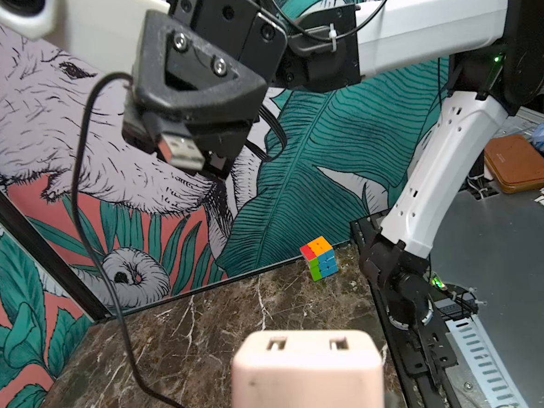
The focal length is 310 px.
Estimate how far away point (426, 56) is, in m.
0.310
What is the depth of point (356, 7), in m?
0.270
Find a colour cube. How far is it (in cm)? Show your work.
Location: (317, 251)
Edges: (312, 241), (328, 275)
Size in pixels = sqrt((328 - 312)^2 + (275 - 241)^2) = 38 px
Actual size: about 7.4 cm
Distance = focal length * actual size / size in pixels = 310 * 7.4 / 38 = 60.4 cm
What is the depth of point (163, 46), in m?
0.146
